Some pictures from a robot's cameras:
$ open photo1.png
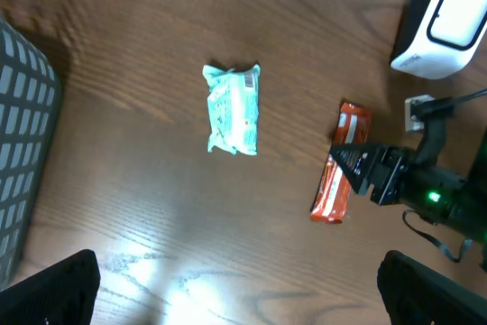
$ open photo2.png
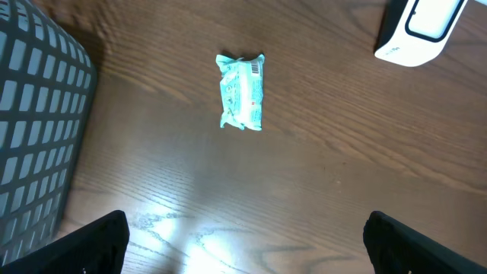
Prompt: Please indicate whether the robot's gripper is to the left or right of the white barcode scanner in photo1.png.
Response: left

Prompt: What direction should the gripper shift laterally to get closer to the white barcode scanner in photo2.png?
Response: right

